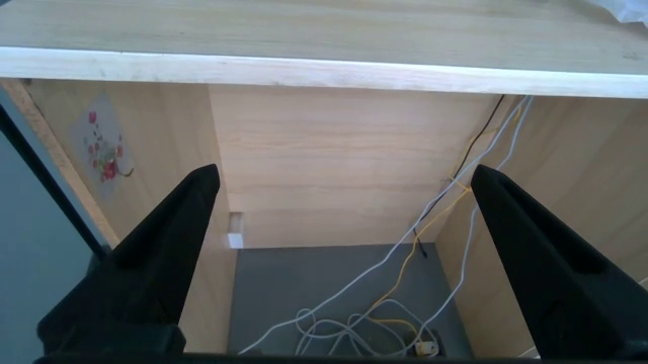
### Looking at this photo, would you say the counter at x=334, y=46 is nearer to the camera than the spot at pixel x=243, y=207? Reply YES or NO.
YES

